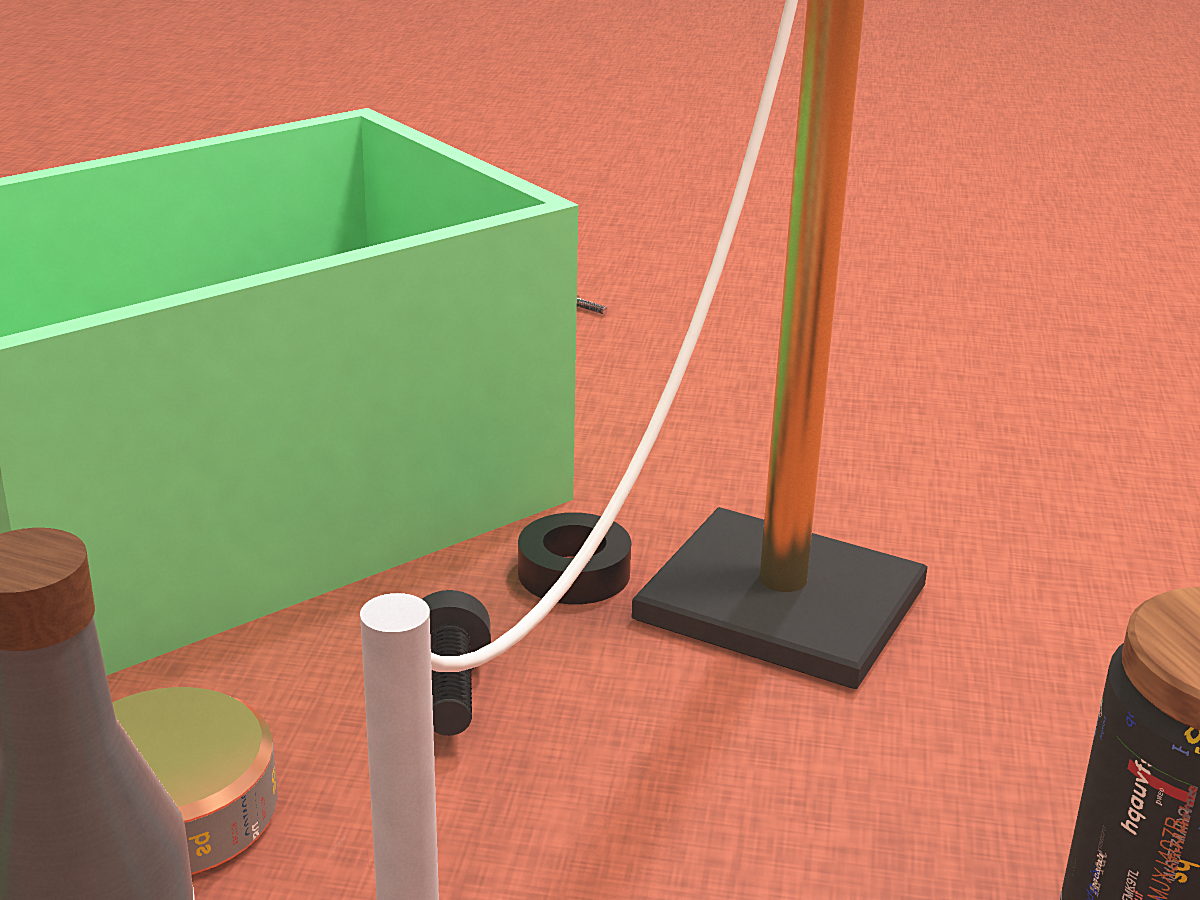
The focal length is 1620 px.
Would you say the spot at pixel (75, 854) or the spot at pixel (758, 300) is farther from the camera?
the spot at pixel (758, 300)
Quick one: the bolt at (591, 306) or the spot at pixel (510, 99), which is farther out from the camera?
the spot at pixel (510, 99)
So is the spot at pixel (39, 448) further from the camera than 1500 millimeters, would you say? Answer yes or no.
no
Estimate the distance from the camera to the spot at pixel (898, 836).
659 millimeters
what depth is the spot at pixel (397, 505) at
812 millimeters
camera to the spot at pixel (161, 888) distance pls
435 millimeters
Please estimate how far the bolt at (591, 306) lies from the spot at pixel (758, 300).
121 millimeters
